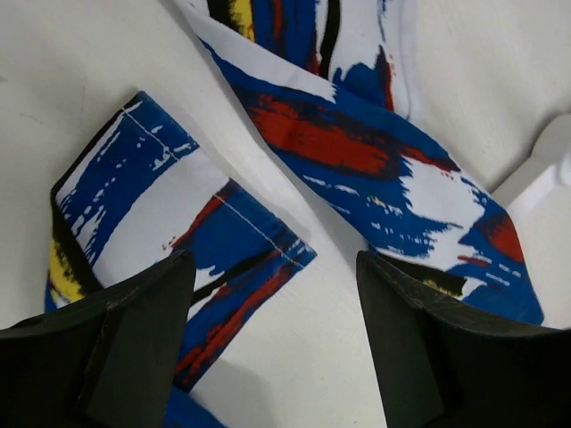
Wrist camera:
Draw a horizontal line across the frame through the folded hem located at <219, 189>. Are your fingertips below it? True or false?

true

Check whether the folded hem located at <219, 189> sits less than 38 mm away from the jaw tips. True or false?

false

